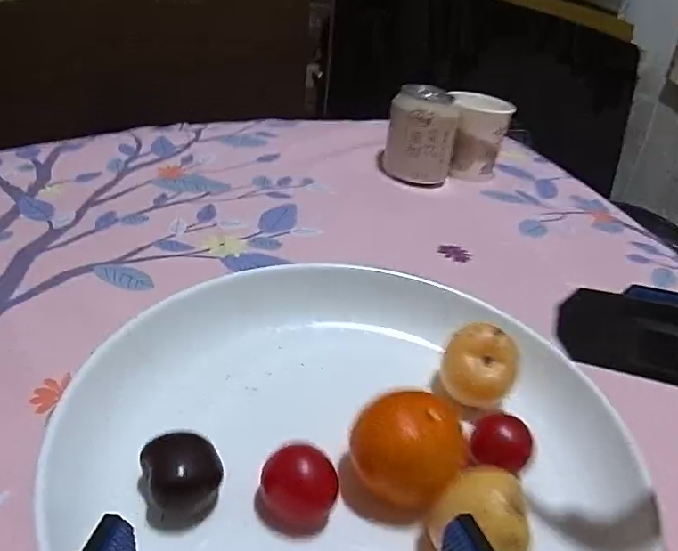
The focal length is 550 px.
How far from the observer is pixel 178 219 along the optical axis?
411 mm

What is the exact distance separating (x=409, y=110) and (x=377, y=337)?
0.920ft

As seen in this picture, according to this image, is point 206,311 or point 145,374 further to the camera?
point 206,311

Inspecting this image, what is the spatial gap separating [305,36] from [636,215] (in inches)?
41.46

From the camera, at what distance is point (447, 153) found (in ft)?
1.711

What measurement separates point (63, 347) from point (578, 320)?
0.833 feet

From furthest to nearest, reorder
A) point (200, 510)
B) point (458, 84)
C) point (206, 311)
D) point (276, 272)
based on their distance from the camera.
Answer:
point (458, 84)
point (276, 272)
point (206, 311)
point (200, 510)

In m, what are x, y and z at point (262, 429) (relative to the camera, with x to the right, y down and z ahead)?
(-0.034, 0.069, 0.236)

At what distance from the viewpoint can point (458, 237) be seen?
17.71 inches

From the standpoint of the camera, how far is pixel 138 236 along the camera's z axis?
383 millimetres

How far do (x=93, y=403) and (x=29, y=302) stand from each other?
0.439 feet

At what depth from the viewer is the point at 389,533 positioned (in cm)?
20.0

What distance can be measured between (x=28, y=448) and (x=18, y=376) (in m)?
0.051

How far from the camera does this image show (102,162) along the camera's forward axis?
48.8 cm

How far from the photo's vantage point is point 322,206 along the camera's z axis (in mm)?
457

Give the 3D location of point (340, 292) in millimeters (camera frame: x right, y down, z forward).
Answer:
(1, 9, 300)

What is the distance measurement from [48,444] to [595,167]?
179.9cm

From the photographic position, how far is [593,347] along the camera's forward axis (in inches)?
4.94

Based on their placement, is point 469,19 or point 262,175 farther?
point 469,19

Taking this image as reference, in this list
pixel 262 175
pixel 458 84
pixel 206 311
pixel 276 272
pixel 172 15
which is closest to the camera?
pixel 206 311

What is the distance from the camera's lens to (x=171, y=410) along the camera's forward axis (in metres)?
0.231

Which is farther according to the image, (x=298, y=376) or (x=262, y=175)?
(x=262, y=175)

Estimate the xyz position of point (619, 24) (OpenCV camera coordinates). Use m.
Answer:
(0.871, -0.822, 1.424)
